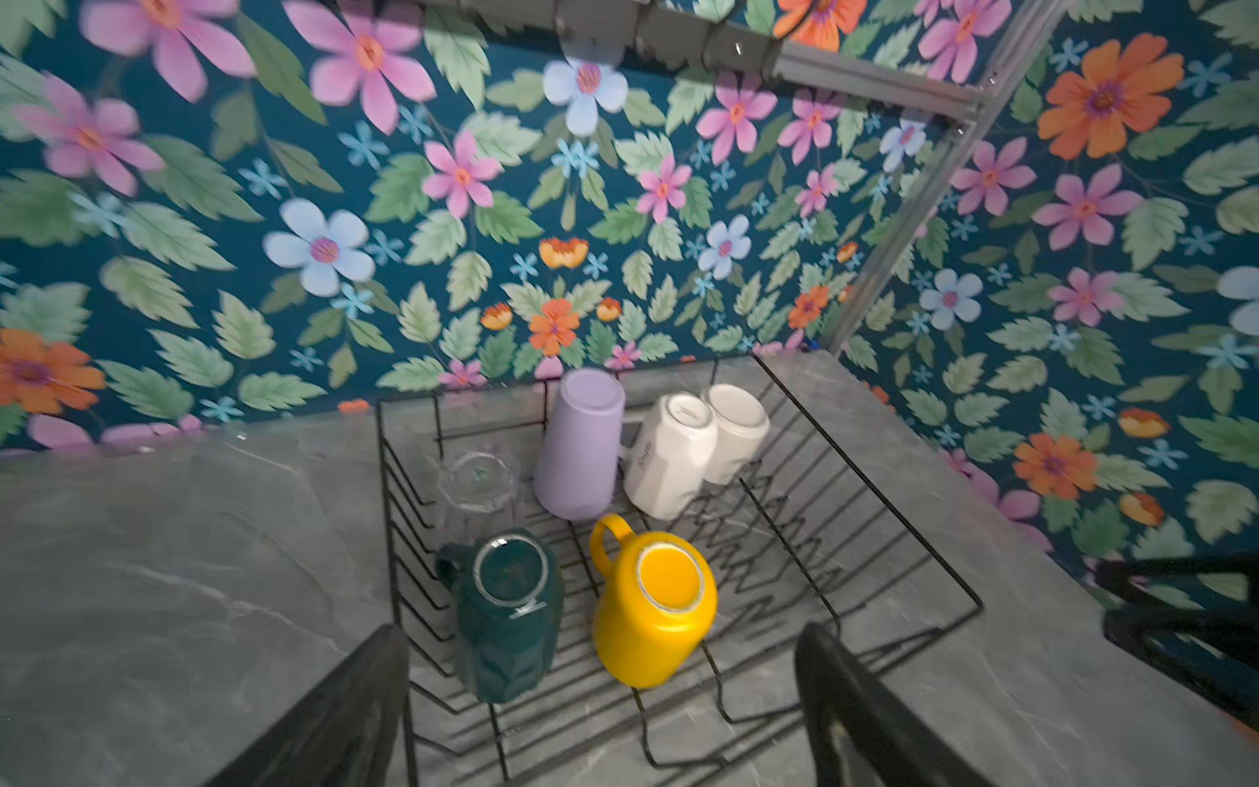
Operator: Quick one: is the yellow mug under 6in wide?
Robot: yes
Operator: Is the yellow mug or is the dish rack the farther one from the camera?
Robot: The dish rack, by depth.
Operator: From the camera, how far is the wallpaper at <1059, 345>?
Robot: I'd say 23.1in.
